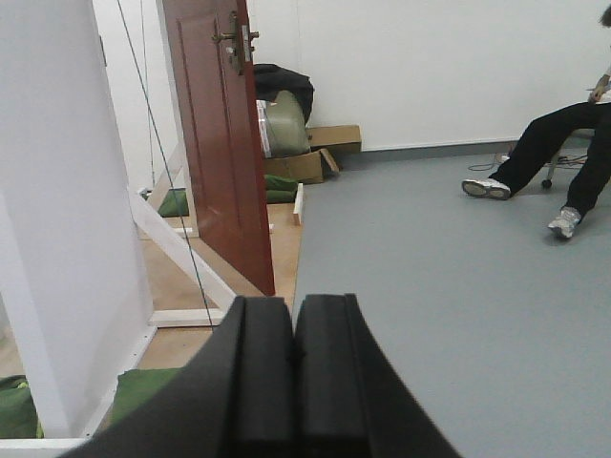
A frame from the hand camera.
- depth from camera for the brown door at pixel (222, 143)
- 6.6 feet
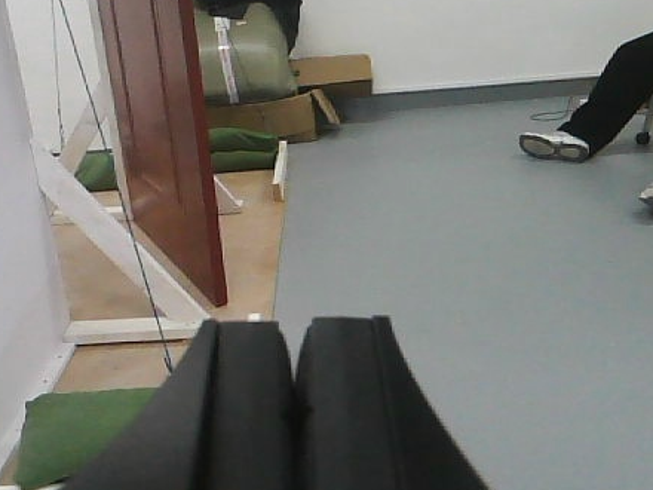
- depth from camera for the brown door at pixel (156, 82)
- 7.1 feet
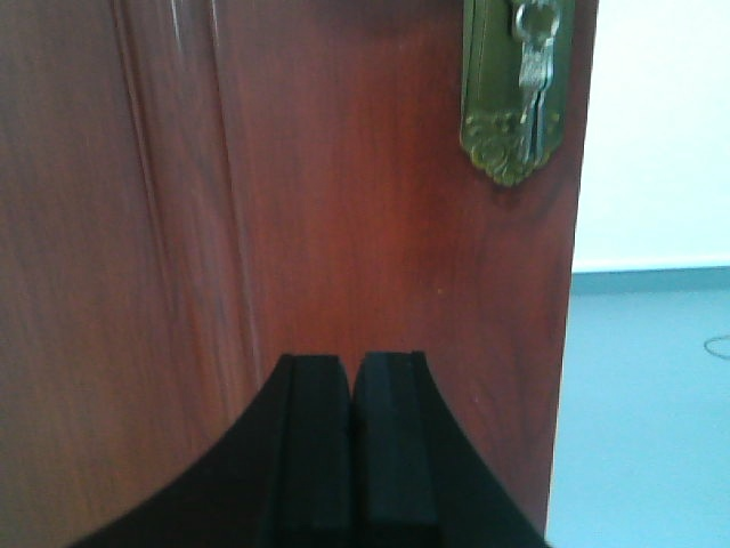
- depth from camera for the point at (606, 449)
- 5.3 feet
